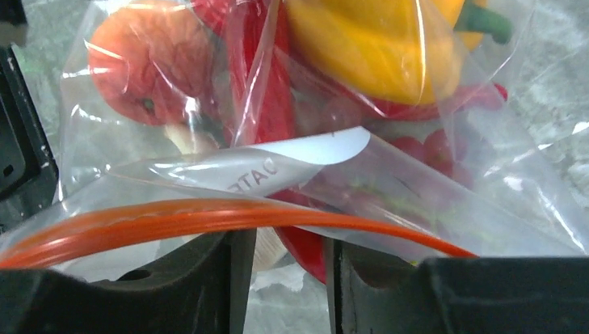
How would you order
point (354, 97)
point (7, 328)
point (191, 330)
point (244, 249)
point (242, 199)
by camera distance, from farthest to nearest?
point (354, 97) > point (244, 249) > point (242, 199) > point (191, 330) > point (7, 328)

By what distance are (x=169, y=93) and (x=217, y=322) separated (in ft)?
0.439

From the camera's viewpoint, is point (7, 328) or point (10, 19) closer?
point (7, 328)

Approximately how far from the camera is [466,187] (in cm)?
16.8

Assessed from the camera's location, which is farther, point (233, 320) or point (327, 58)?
point (327, 58)

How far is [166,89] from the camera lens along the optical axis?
0.183 metres

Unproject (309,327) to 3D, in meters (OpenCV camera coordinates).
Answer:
(0.008, 0.090, 0.195)

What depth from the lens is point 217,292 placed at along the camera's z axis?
0.271 ft

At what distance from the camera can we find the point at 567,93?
0.518 feet

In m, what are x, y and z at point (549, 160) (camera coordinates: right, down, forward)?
(0.119, -0.003, 0.160)

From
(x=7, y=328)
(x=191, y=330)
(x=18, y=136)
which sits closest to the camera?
(x=7, y=328)

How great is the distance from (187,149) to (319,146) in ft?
0.404

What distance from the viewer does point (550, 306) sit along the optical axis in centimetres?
3.1

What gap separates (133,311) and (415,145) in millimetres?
141

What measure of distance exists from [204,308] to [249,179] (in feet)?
0.127

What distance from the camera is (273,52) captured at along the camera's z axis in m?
0.140

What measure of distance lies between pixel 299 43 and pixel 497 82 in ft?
0.327

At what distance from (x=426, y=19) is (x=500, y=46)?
0.256 ft

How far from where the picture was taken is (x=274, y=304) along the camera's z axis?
0.202 m

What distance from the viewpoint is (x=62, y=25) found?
25.7cm

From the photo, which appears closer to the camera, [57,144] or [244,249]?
[244,249]

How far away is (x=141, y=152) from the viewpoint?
22.8 centimetres

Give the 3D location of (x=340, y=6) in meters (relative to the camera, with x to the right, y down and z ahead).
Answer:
(0.016, -0.056, 0.122)
